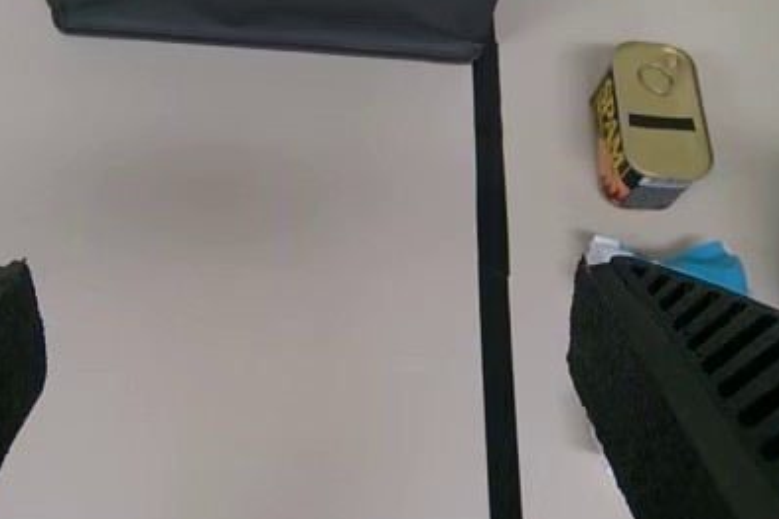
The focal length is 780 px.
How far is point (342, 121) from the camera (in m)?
0.512
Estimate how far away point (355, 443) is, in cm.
42.5
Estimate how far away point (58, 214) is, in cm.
47.0
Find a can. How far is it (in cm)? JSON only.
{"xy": [647, 103], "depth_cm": 48.2}
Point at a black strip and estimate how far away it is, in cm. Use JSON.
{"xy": [490, 158], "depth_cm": 50.7}
